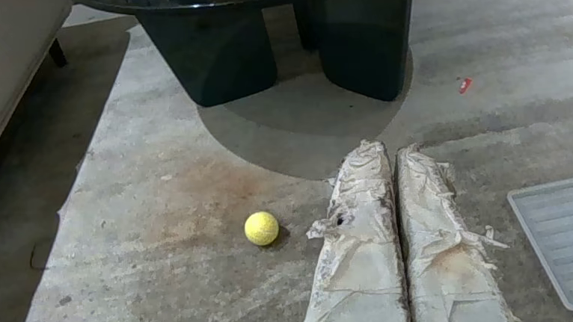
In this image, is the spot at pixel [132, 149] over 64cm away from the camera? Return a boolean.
true
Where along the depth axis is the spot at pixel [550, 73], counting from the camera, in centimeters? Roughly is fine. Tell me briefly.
Measured from the camera, the spot at pixel [550, 73] is 118cm away.
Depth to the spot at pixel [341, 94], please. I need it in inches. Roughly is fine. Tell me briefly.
The distance from the camera to the spot at pixel [341, 94] is 51in.
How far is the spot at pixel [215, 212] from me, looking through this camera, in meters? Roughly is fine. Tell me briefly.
Relative to the camera, the spot at pixel [215, 212] sits at a depth of 1.07m.
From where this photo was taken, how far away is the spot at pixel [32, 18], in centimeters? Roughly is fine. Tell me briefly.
The estimated depth of the spot at pixel [32, 18] from the camera is 144cm.
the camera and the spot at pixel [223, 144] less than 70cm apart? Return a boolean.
false
